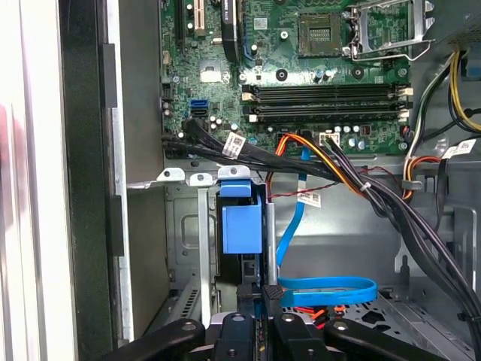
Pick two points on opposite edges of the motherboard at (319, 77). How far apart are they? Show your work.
Real size ≈ 24.6 cm
Opposite edges: (161, 77), (409, 77)
Size in pixels = 409 − 161 = 248 px
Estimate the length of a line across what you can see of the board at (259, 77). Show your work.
Real size ≈ 24.6 cm
Opposite edges: (161, 77), (409, 77)
Size in pixels = 409 − 161 = 248 px
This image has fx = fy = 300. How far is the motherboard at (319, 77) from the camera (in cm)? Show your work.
Distance = focal length × real size / size in pixels = 300 × 24.6 / 248 = 29.8 cm
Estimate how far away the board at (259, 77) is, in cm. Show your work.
Distance = focal length × real size / size in pixels = 300 × 24.6 / 248 = 29.8 cm
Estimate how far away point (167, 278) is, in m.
0.309
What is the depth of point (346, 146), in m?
0.297
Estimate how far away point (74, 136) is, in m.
0.146
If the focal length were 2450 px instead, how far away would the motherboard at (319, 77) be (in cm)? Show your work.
Distance = focal length × real size / size in pixels = 2450 × 24.6 / 248 = 243.0 cm
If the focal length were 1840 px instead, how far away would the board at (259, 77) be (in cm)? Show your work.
Distance = focal length × real size / size in pixels = 1840 × 24.6 / 248 = 182.5 cm
